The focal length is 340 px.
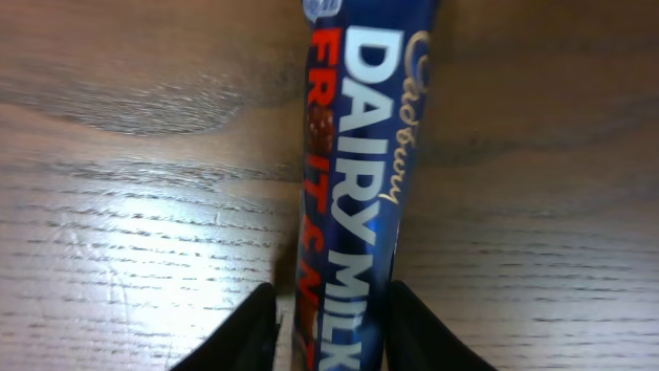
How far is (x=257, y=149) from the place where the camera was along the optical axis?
89 millimetres

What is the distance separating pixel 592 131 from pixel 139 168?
12.2 cm

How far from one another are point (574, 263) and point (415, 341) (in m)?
0.07

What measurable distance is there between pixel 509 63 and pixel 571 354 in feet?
0.33

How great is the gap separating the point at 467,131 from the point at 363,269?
0.05 m

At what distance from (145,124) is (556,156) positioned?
0.11 meters

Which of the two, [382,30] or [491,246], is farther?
[491,246]

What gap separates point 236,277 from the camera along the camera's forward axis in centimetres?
10.0

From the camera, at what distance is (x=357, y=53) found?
0.06 meters

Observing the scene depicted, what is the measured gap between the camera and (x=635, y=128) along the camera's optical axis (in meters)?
0.09

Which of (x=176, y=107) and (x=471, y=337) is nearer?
(x=176, y=107)

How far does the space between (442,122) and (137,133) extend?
7.9cm

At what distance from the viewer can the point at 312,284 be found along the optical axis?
0.07 meters

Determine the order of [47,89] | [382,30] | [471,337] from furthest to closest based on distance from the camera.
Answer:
[471,337], [47,89], [382,30]

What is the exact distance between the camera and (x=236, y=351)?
0.06m

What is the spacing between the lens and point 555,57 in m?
0.09

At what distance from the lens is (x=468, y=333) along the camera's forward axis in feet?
0.36

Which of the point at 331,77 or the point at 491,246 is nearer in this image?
the point at 331,77

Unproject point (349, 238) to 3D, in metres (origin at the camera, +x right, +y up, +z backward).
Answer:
(0.004, -0.011, -0.070)

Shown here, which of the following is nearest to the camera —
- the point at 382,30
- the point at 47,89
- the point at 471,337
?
the point at 382,30

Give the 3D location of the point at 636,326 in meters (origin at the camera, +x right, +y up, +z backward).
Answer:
(0.103, -0.047, -0.114)

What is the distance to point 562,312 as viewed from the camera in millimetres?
111

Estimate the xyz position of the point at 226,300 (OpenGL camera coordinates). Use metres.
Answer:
(-0.031, -0.034, -0.102)
